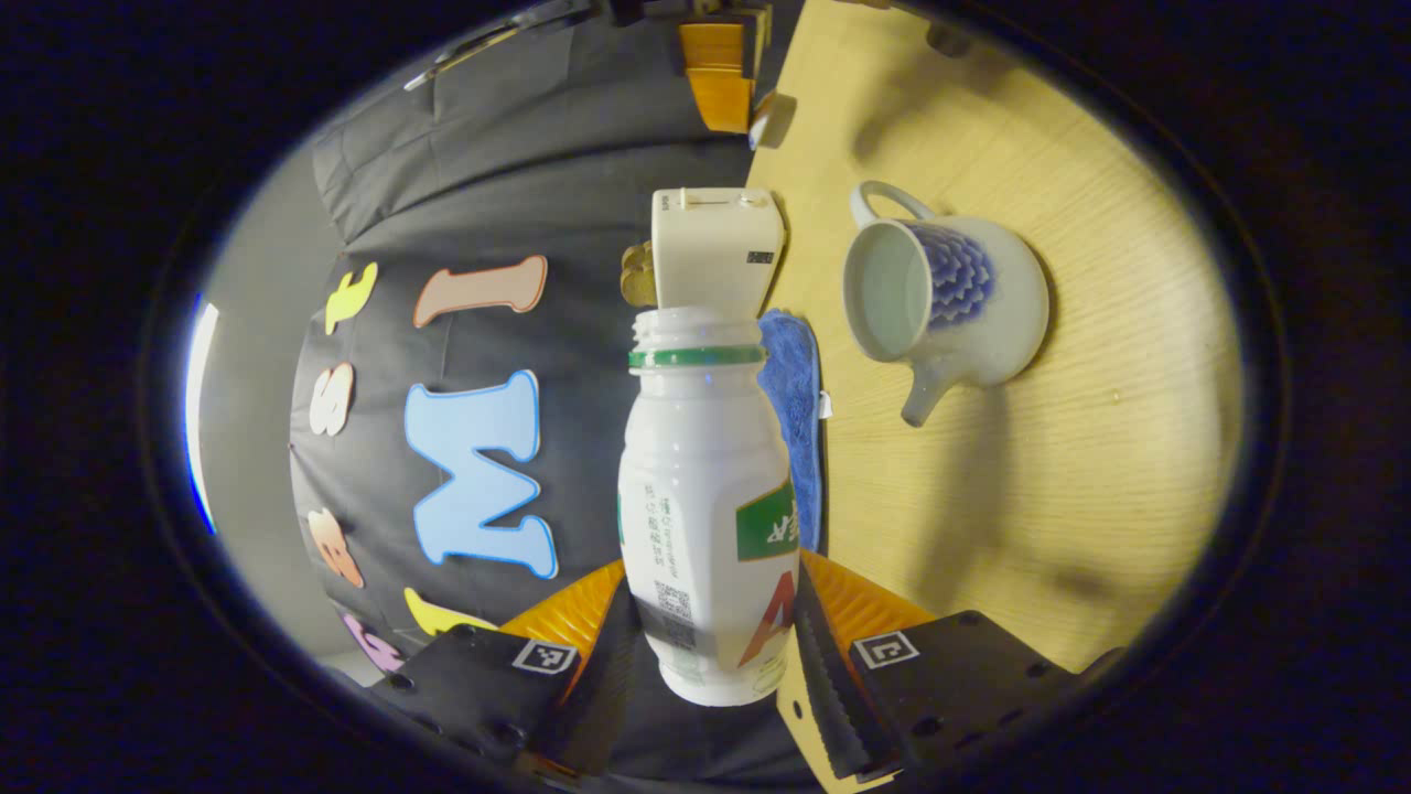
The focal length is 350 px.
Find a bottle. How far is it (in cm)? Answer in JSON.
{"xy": [708, 511], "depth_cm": 8.1}
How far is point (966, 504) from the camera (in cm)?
16.1
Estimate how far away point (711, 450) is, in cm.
8.4
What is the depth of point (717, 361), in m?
0.086
